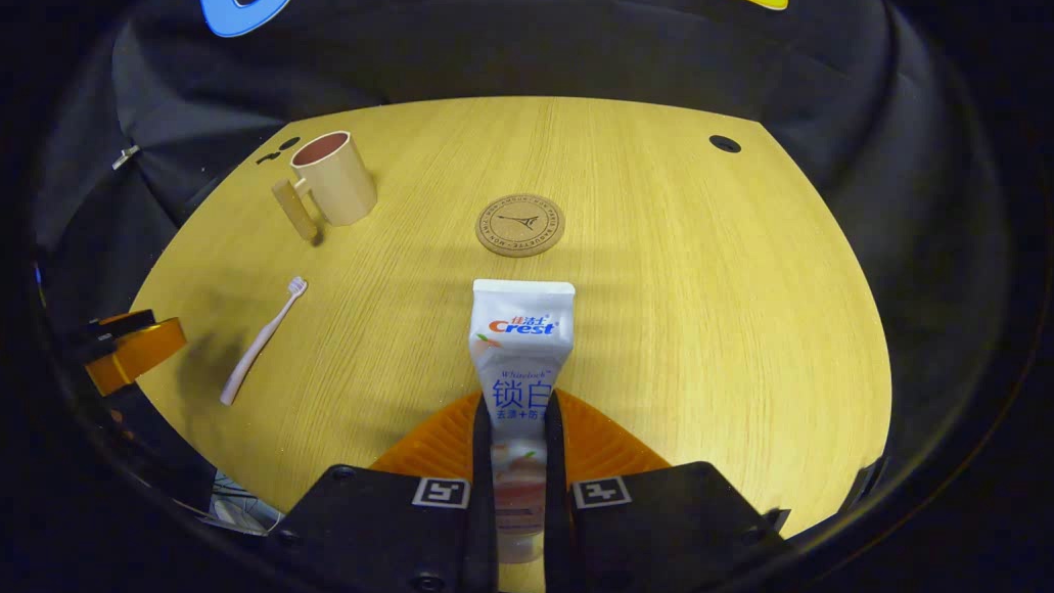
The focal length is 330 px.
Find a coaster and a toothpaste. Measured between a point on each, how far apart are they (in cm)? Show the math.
Coaster: pixel (520, 226), depth ≈ 34.8 cm
Toothpaste: pixel (521, 335), depth ≈ 11.8 cm
Gap across the image ≈ 6.8 cm
Depth gap = 34.8 - 11.8 = 23.0 cm
Total distance = √(gap across the image² + depth gap²) = √(6.8² + 23.0²) = 24.0 cm
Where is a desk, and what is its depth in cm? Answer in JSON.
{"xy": [719, 305], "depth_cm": 25.9}
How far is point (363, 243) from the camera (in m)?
0.353
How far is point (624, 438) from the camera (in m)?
0.091
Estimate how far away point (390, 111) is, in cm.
60.0
